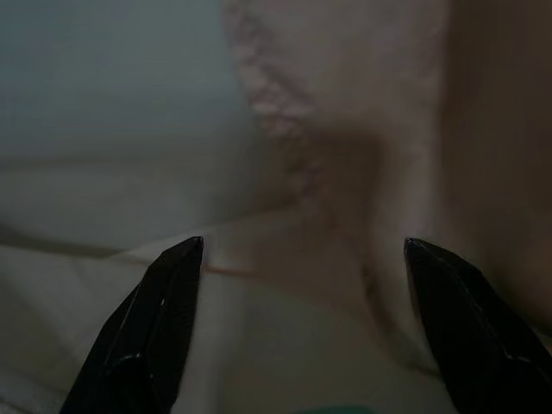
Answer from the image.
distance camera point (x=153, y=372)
7.0 centimeters.

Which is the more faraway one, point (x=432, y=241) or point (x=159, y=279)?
Point (x=432, y=241).

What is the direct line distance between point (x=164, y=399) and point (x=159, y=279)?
2.6 centimeters.

